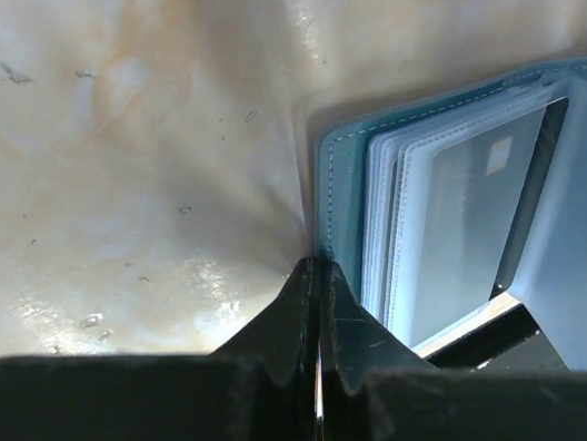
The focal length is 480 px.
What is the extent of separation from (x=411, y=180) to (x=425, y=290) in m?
0.050

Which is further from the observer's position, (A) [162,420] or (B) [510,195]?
(B) [510,195]

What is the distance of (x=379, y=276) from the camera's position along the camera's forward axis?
0.146m

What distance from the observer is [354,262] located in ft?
0.478

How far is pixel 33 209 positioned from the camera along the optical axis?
4.12 inches

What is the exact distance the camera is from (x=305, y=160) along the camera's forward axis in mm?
126

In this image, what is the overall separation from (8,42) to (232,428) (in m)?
0.083

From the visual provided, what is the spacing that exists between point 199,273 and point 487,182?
0.087 metres

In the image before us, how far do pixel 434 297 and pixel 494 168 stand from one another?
5.1cm

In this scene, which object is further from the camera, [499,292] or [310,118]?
[499,292]

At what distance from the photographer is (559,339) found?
162 millimetres

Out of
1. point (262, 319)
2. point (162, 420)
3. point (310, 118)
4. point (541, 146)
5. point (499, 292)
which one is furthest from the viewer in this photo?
point (499, 292)

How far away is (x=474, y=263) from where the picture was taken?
0.162 metres

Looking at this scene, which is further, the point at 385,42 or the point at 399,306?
the point at 399,306

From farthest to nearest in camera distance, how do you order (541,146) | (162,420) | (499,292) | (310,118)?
(499,292) > (541,146) > (310,118) > (162,420)

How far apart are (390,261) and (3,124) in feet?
0.335

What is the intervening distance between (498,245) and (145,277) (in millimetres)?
115

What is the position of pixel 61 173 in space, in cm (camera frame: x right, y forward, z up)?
(-4.8, 10.2, 1.0)

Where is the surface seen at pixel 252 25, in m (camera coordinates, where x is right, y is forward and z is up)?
(-0.008, 0.099, 0.041)

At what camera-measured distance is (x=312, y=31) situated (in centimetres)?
10.5

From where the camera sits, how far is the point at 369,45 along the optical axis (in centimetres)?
11.3

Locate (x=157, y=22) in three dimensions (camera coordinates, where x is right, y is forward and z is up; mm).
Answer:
(-26, 92, 38)

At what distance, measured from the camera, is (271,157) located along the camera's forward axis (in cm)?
12.1
